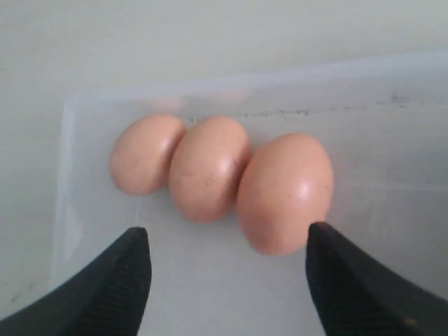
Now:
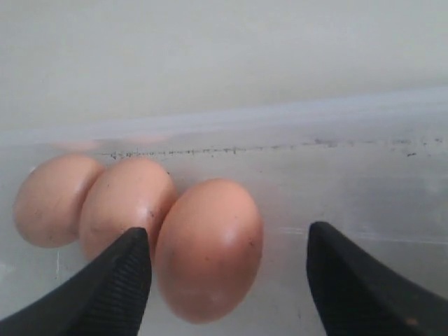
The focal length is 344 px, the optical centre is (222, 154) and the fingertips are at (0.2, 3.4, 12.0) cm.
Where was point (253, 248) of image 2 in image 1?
[327, 191]
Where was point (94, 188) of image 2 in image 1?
[185, 141]
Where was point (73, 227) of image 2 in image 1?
[161, 177]
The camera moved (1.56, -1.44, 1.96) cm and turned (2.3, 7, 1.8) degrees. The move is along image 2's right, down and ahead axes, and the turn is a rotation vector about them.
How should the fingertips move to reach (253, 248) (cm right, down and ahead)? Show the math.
Match in image 1: (327, 191)
Lens distortion: small
Without the rotation = (327, 191) rotated by (-2.3, -7, -1.8) degrees = (284, 201)
Disparity in y = 201 − 248 = -47 px
Pixels from centre = 201 − 154 = 47 px
Depth = (focal length × move down − pixels from centre × move ahead) / disparity = (344 × (-1.44) − 47 × 1.96) / (-47) = (-495.36 − 92.12) / (-47) = -587.48 / (-47) = 12.5 cm
Right of the camera = (x − centre x) × depth / focal length = (253 − 222) × 12.5 / 344 = 1.1 cm
Down from the camera = (y − centre y) × depth / focal length = (248 − 154) × 12.5 / 344 = 3.4 cm
From the fingertips = (right, down, depth) − fingertips = (1.1, 3.4, 12.5) − (0.2, 3.4, 12.0) = (0.9, 0.0, 0.5) cm
Would closing now pinch that exact spot? yes
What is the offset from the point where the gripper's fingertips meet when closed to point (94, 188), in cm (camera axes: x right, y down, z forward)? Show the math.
Match in image 1: (185, 141)
Lens distortion: small
Without the rotation = (185, 141) rotated by (-2.3, -7, -1.8) degrees = (142, 157)
Disparity in x = 142 − 94 = 48 px
Pixels from centre = 142 − 222 = -80 px
Depth = (focal length × move right − pixels from centre × move ahead) / disparity = (344 × 1.56 − (-80) × 1.96) / 48 = (536.64 − (-156.8)) / 48 = 693.44 / 48 = 14.4 cm
Right of the camera = (x − centre x) × depth / focal length = (94 − 222) × 14.4 / 344 = -5.4 cm
Down from the camera = (y − centre y) × depth / focal length = (188 − 154) × 14.4 / 344 = 1.4 cm
From the fingertips = (right, down, depth) − fingertips = (-5.4, 1.4, 14.4) − (0.2, 3.4, 12.0) = (-5.6, -2.0, 2.4) cm
Would closing now pinch that exact spot? no
